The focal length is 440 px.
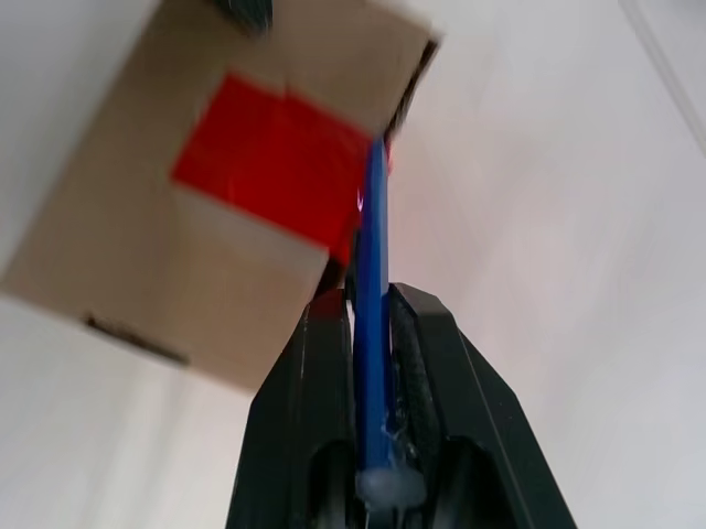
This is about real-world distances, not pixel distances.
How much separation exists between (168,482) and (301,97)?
172 mm

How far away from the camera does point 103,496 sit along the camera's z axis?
0.612 feet

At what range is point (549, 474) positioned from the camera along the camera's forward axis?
0.181 feet

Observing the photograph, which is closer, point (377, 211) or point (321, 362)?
point (321, 362)

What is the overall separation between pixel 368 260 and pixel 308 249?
0.057m

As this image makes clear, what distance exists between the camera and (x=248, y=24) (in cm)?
14.9

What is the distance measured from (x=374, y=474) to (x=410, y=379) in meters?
0.015

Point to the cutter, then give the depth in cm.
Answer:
(373,320), 7.9 cm

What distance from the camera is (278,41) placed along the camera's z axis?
0.152 m

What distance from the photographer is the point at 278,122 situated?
0.489 ft

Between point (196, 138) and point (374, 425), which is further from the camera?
point (196, 138)

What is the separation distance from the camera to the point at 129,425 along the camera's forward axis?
0.189m

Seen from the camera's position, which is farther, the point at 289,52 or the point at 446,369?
the point at 289,52

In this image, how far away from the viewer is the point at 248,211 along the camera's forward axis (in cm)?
14.4

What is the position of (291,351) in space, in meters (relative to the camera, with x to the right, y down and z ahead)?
(-0.009, 0.014, 0.069)

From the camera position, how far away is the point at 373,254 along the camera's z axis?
95 mm

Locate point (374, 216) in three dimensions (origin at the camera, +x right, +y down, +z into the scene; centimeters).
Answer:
(0.7, -1.2, 10.9)
